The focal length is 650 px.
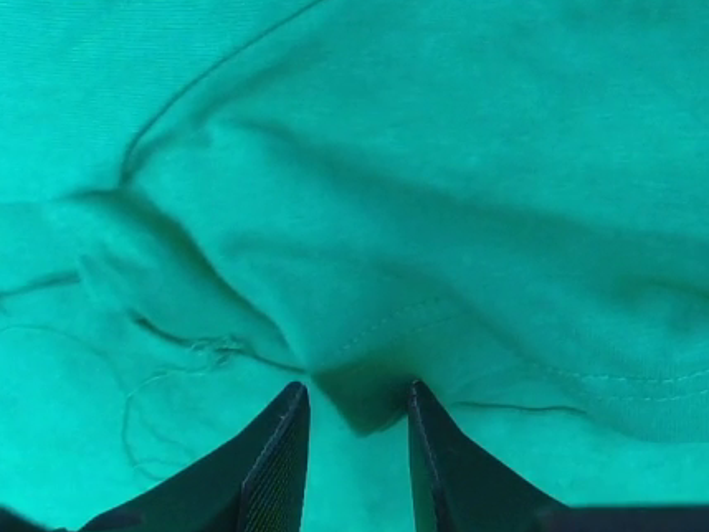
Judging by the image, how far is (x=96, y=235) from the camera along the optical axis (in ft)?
0.488

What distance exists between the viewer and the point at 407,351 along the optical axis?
148mm

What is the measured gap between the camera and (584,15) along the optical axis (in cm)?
11.3

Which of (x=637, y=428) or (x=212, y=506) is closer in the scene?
(x=212, y=506)

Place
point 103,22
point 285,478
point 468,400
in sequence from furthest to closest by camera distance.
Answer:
point 468,400 → point 103,22 → point 285,478

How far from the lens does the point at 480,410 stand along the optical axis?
15.4 cm

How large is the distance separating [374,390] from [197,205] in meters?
0.058

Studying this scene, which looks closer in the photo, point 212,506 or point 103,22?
point 212,506

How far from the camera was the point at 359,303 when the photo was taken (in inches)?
5.65

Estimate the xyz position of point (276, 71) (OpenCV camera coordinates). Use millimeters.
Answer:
(-15, -37, 128)

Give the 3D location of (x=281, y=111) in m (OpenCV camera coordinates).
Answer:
(-0.014, -0.030, 0.131)

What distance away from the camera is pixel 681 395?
5.49 inches

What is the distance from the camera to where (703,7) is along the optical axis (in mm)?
110

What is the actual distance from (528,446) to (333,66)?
0.099 m

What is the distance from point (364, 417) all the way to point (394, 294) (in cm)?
3.6

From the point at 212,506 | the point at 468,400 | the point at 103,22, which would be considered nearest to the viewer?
the point at 212,506

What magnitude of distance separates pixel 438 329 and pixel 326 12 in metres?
0.069

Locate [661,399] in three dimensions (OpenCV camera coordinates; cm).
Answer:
(6.9, 3.0, 14.1)

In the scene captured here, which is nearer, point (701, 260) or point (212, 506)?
point (212, 506)

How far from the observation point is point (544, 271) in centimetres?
13.3

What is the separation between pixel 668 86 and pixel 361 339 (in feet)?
0.262

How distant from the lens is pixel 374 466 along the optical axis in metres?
0.167

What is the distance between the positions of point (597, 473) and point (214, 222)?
110 mm
